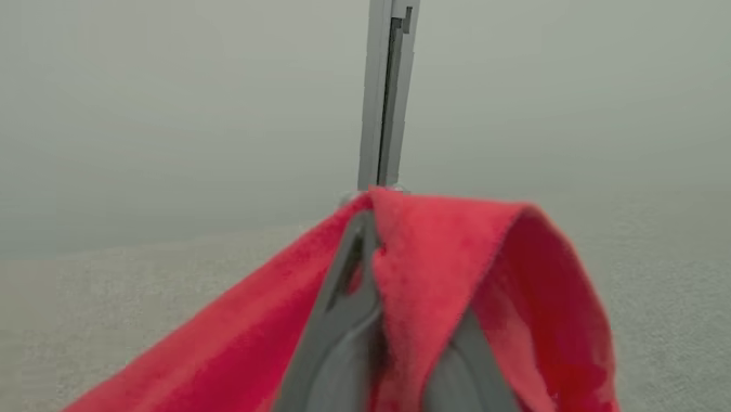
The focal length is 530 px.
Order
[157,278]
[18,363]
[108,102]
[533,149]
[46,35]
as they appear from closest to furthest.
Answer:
[18,363] → [157,278] → [46,35] → [108,102] → [533,149]

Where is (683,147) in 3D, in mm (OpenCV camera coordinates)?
(588, -107, 939)

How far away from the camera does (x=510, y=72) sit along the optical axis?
0.77m

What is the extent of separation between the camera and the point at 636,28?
2.575 feet

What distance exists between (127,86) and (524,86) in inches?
21.22

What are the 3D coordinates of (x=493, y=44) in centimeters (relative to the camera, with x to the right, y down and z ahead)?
(18.1, -22.9, 73.9)

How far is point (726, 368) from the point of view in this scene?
318 mm

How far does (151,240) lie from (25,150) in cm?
18.0

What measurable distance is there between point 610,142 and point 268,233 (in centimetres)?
67.5

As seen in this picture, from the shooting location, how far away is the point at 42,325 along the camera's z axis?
337mm

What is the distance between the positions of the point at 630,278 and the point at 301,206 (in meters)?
0.47

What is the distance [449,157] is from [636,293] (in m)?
0.46

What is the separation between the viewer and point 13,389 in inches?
11.43

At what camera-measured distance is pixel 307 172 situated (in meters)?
0.75

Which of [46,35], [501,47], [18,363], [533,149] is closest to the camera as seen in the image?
[18,363]

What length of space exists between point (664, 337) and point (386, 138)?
19.66 inches

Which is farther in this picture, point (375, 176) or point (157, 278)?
point (375, 176)

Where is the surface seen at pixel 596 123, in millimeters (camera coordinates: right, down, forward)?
(383, -138, 856)

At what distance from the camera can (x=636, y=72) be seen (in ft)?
2.71

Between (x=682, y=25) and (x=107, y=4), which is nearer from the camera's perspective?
(x=107, y=4)

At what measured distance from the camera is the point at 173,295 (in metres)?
0.37

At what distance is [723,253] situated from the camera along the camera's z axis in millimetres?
448

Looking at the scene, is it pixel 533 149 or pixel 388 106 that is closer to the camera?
pixel 388 106
